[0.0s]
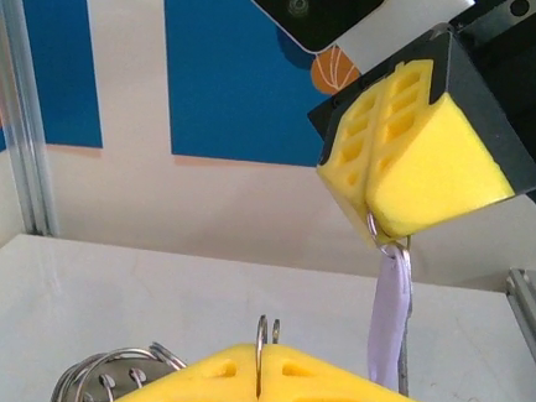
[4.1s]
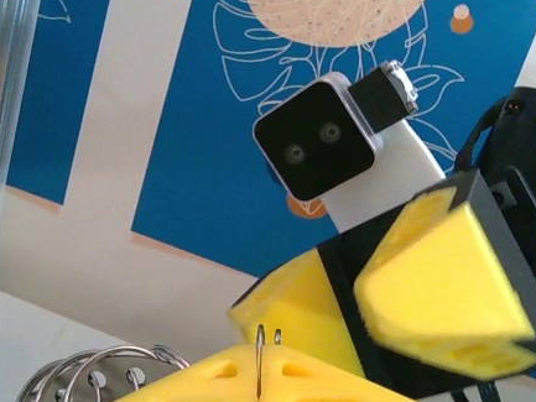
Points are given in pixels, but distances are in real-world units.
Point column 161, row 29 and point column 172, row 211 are 25 centimeters apart.
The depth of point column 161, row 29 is 64 centimeters.
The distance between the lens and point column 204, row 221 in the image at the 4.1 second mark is 68 centimeters.
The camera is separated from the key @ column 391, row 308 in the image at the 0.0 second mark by 14 centimeters.
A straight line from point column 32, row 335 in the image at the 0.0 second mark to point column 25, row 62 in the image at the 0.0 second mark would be 39 centimeters long.
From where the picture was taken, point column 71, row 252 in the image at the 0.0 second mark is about 70 centimeters away.
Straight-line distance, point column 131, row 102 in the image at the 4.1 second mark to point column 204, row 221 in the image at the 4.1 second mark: 19 centimeters.
